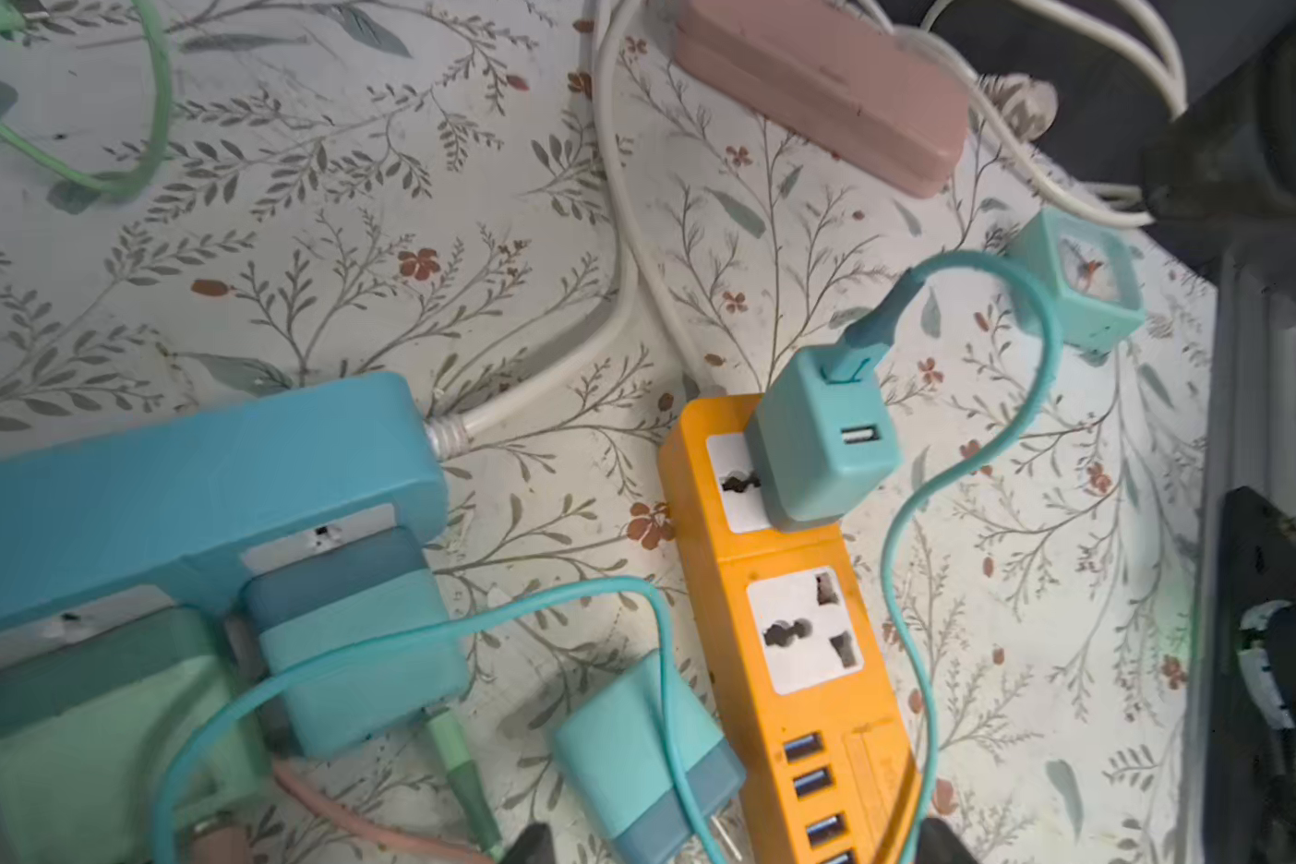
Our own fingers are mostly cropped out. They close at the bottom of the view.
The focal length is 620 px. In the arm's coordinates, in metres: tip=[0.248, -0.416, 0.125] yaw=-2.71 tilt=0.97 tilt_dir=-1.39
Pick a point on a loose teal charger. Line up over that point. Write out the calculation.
Loose teal charger: pixel (639, 769)
Spot straight below the gripper: (630, 841)
Gap right in the image: about 0.001 m
Gap up in the image: about 0.017 m
Image right, in the arm's axes = (cos(yaw), sin(yaw)) = (cos(-2.71), sin(-2.71)) = (-0.908, -0.418)
Image up, in the arm's axes = (-sin(yaw), cos(yaw)) = (0.418, -0.908)
Move = gap right * image right + gap up * image up = 0.001 * (-0.908, -0.418) + 0.017 * (0.418, -0.908) = (0.006, -0.016) m
New position = tip + move = (0.248, -0.416) + (0.006, -0.016) = (0.254, -0.432) m
Length of the move = sqrt(0.006^2 + (-0.016)^2) = 0.017 m
Lined up already (within 0.02 m)? 0.017 < 0.02, so yes
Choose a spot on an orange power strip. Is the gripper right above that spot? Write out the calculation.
Orange power strip: pixel (793, 655)
Spot straight below the gripper: (630, 841)
Gap right in the image: about 0.048 m
Gap up in the image: about 0.049 m
Image right, in the arm's axes = (cos(yaw), sin(yaw)) = (cos(-2.71), sin(-2.71)) = (-0.908, -0.418)
Image up, in the arm's axes = (-sin(yaw), cos(yaw)) = (0.418, -0.908)
Move = gap right * image right + gap up * image up = 0.048 * (-0.908, -0.418) + 0.049 * (0.418, -0.908) = (-0.023, -0.065) m
New position = tip + move = (0.248, -0.416) + (-0.023, -0.065) = (0.225, -0.481) m
Length of the move = sqrt((-0.023)^2 + (-0.065)^2) = 0.069 m
Lined up (within 0.02 m)? 0.069 >= 0.02, so no
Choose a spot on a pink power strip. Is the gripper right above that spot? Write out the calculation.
Pink power strip: pixel (812, 72)
Spot straight below the gripper: (630, 841)
Gap right in the image: about 0.069 m
Gap up in the image: about 0.322 m
Image right, in the arm's axes = (cos(yaw), sin(yaw)) = (cos(-2.71), sin(-2.71)) = (-0.908, -0.418)
Image up, in the arm's axes = (-sin(yaw), cos(yaw)) = (0.418, -0.908)
Move = gap right * image right + gap up * image up = 0.069 * (-0.908, -0.418) + 0.322 * (0.418, -0.908) = (0.072, -0.321) m
New position = tip + move = (0.248, -0.416) + (0.072, -0.321) = (0.320, -0.737) m
Length of the move = sqrt(0.072^2 + (-0.321)^2) = 0.329 m
Lined up (within 0.02 m)? 0.329 >= 0.02, so no
